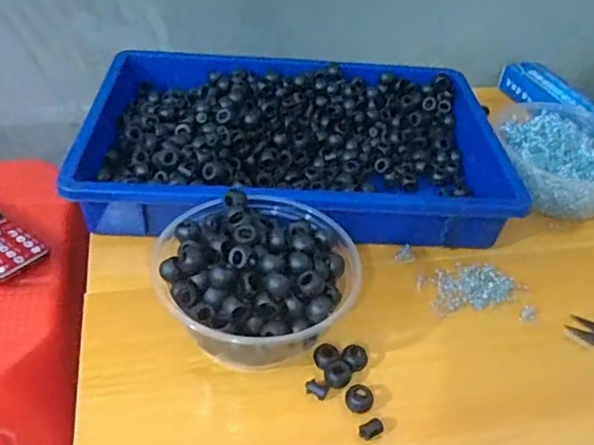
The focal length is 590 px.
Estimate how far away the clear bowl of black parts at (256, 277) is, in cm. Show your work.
Edge pixels: (150, 274), (363, 274)
Real size ≈ 14.5 cm
Size in pixels = 363 - 150 = 213 px
Depth = focal length × real size / size in pixels = 590 × 14.5 / 213 = 40.2 cm
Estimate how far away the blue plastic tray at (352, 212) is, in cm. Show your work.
Edge pixels: (56, 179), (529, 194)
Real size ≈ 44.2 cm
Size in pixels = √((529 - 56)² + (194 - 179)²) = 473 px
Depth = focal length × real size / size in pixels = 590 × 44.2 / 473 = 55.1 cm
